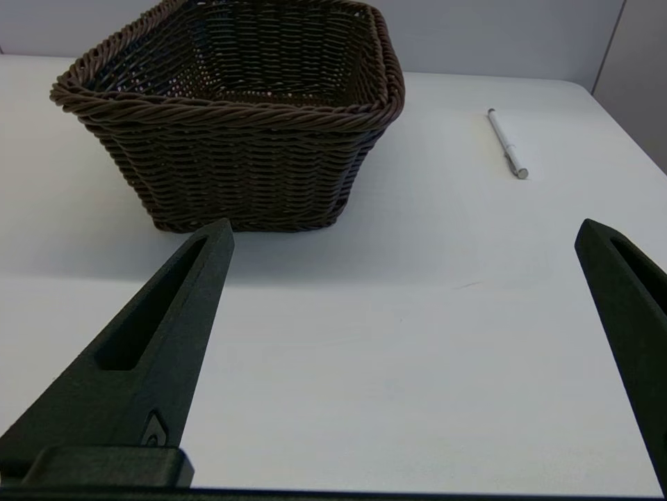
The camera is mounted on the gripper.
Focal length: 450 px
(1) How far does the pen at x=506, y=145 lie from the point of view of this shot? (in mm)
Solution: 438
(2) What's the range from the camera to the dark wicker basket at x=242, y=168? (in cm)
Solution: 28.2
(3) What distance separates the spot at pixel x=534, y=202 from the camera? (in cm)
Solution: 36.7
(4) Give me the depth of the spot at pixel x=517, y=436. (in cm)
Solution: 20.6
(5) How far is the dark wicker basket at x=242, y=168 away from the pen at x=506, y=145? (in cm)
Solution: 28.2
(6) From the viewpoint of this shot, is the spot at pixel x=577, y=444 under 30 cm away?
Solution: Yes
